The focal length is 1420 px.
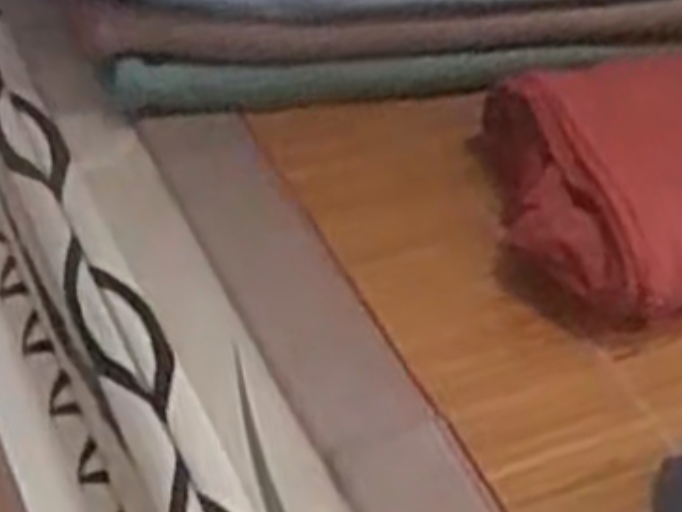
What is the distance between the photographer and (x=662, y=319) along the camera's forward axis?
1.794 feet

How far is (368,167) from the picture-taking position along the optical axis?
0.608m

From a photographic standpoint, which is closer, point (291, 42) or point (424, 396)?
point (424, 396)

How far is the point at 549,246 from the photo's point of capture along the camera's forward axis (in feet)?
1.756

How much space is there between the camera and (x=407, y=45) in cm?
62.4

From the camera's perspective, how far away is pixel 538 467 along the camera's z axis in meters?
0.493

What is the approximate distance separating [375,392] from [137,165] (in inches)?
6.07

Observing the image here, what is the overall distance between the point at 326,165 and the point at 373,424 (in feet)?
0.471

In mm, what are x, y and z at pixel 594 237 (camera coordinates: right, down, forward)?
(96, -7, 538)

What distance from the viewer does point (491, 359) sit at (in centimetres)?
52.6

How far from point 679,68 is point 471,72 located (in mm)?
91

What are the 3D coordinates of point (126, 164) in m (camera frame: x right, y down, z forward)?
(-0.090, -0.039, 0.591)

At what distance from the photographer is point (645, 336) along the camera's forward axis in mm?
541

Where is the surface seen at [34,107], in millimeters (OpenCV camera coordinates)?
(-130, -63, 595)

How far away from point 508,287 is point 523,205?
0.120ft

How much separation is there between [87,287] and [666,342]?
22.0cm

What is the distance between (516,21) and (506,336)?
0.545 feet

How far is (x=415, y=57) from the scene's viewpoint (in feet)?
2.058

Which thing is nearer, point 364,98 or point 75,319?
point 75,319

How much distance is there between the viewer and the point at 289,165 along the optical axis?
592 millimetres
